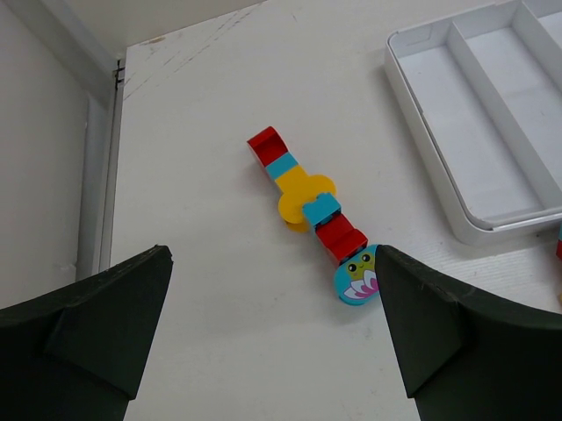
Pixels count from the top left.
Checking: how far is the spot at pixel (x=467, y=354) from my camera right now?
The spot at pixel (x=467, y=354) sits about 0.076 meters away.
So which is further, the spot at pixel (x=463, y=144) or the spot at pixel (x=541, y=247)?
The spot at pixel (x=463, y=144) lies farther out.
How far does the camera sit from the spot at pixel (x=498, y=223)?
Roughly 0.288 meters.
Is the spot at pixel (x=189, y=183) nearer the camera than the spot at pixel (x=300, y=327), or is it the reverse?
The spot at pixel (x=300, y=327) is nearer.
